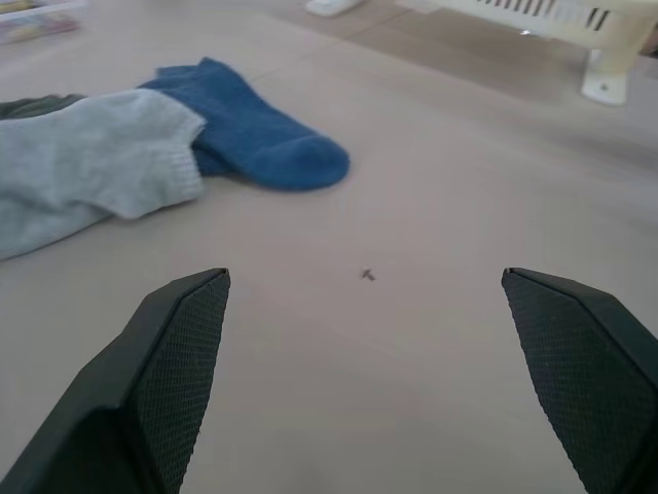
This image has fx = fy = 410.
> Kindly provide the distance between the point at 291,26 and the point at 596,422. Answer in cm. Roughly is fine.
~53 centimetres.
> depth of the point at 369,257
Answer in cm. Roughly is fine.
~23 centimetres.
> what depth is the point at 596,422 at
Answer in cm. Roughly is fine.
~7 centimetres.
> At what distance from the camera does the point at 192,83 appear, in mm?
~302 millimetres.
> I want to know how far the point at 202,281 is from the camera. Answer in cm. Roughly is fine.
~9 centimetres.
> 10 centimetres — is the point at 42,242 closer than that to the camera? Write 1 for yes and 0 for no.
0
